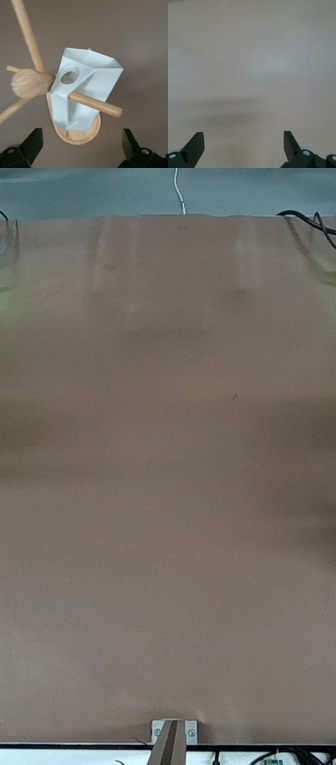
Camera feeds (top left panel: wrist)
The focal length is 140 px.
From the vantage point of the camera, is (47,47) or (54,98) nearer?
(54,98)

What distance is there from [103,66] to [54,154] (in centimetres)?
35.5

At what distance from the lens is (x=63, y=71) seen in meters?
0.149

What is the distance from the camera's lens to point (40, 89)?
114 mm

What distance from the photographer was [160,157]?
0.103 m

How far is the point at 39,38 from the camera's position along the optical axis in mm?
400

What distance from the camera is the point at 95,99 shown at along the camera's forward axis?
0.428ft

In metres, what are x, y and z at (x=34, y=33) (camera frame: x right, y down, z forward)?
(-0.142, -0.145, 0.400)

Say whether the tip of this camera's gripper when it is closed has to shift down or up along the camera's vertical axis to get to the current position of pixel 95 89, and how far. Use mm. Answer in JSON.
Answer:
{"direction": "up", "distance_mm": 58}

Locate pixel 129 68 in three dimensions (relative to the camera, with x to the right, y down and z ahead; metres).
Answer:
(0.140, -0.048, 0.406)

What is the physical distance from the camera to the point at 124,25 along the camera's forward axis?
0.403m

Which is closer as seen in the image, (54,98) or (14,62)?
(54,98)

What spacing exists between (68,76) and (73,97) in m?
0.026

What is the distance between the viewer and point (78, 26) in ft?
1.316

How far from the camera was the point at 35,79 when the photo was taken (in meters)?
0.113

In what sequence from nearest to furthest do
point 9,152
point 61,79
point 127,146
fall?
point 9,152 → point 127,146 → point 61,79

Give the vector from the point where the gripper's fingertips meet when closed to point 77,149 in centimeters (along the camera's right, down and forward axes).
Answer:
(-1.8, 13.4, 24.2)

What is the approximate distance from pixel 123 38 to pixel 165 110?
0.259m

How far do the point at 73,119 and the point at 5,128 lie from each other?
1.059 feet

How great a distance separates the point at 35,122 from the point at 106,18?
371 millimetres

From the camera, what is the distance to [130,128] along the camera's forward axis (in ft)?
1.338

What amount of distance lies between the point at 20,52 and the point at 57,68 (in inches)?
4.54

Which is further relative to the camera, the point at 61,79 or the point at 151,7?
the point at 151,7

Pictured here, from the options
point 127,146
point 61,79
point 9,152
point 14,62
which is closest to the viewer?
point 9,152

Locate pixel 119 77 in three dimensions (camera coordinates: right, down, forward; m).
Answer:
(0.109, -0.021, 0.406)

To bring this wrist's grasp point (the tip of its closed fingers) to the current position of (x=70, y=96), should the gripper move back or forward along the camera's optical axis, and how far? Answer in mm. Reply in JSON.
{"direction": "back", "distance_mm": 27}

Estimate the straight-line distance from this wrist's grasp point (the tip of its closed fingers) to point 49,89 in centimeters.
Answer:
7.1
